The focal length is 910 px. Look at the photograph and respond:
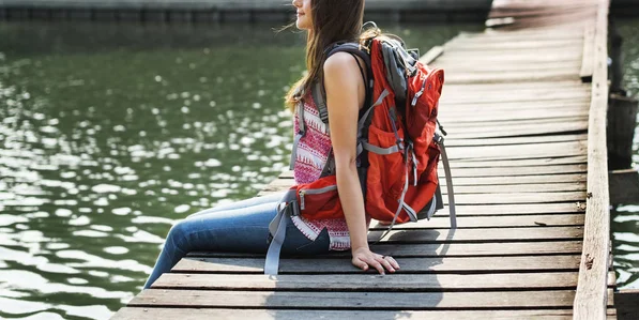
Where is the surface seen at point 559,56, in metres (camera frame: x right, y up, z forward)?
(3.34, 1.45, 12.75)

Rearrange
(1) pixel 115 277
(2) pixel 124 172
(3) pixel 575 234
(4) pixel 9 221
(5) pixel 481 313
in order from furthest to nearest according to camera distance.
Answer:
(2) pixel 124 172
(4) pixel 9 221
(1) pixel 115 277
(3) pixel 575 234
(5) pixel 481 313

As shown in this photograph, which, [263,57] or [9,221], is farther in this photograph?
[263,57]

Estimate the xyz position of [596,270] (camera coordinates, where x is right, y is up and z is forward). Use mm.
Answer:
(1229, -489, 4054)

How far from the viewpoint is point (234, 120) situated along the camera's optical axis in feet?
46.3

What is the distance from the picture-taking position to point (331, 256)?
4535 mm

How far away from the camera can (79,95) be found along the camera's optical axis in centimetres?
1652

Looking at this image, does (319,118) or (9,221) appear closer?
(319,118)

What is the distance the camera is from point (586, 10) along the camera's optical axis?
59.9 ft

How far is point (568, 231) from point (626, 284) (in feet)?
8.69

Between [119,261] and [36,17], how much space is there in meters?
25.6

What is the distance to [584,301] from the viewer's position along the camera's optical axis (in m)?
3.74

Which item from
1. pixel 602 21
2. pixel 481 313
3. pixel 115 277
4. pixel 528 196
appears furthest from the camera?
pixel 602 21

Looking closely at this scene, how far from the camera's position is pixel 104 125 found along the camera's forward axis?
544 inches

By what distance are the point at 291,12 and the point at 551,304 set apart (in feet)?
82.1

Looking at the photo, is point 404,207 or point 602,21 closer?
point 404,207

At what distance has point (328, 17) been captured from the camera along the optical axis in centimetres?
422

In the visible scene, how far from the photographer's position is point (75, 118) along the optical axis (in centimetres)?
1445

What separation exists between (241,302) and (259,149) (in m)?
8.15

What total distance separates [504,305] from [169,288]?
1.51m

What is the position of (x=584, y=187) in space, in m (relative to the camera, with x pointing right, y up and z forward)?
(1.71, -0.18, 5.90)

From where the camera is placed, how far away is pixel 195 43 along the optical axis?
24457mm

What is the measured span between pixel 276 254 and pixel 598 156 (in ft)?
9.56
